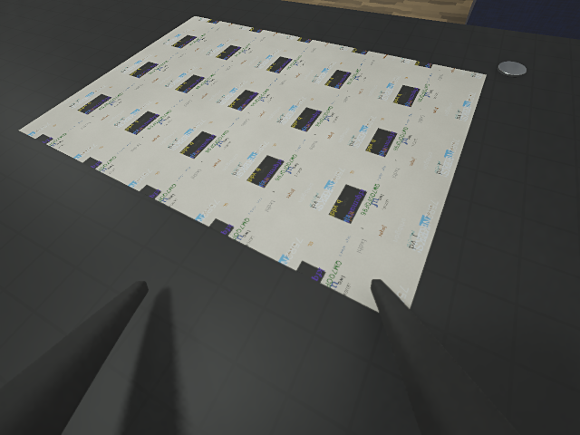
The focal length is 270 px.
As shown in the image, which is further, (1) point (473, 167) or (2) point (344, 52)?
(2) point (344, 52)

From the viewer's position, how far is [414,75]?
218mm

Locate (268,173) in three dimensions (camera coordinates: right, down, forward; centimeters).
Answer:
(-1.3, -2.7, 17.1)

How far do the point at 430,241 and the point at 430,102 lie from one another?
11.6 cm

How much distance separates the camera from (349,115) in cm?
19.7

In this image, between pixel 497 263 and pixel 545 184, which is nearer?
pixel 497 263

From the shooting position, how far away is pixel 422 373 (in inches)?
3.06

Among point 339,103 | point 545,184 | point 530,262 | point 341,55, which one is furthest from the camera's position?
point 341,55

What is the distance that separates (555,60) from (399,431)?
29.1 centimetres

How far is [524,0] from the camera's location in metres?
1.125

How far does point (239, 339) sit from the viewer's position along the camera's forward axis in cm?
12.0

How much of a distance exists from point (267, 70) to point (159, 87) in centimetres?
9.3

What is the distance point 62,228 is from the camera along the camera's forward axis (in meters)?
0.158

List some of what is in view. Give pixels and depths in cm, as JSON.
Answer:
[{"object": "coin", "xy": [511, 69], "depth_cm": 21.2}]

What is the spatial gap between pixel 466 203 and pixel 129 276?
183 millimetres

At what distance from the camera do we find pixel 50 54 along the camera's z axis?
10.90 inches

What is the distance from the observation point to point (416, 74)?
219 mm

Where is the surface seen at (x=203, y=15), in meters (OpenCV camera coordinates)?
(-0.096, -0.224, 0.305)
